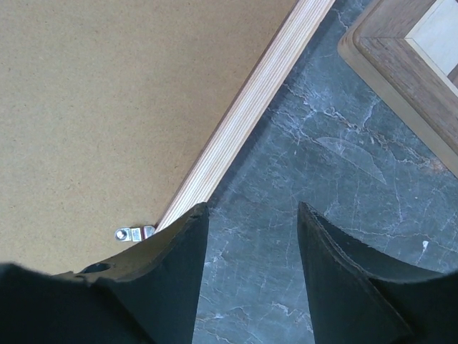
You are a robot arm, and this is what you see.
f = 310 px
Compared with the fingertips, the brown-and-cream wooden chessboard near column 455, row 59 sits off to the side by 0.112 m to the right.
The horizontal offset in the image from the tool tip to the brown backing board near column 96, row 85 is 0.081 m to the left.
The fingertips would draw even with the brown backing board near column 96, row 85 after a forward move of 0.055 m.
Looking down the gripper's axis, the fingertips are behind the brown-and-cream wooden chessboard by 0.074 m.
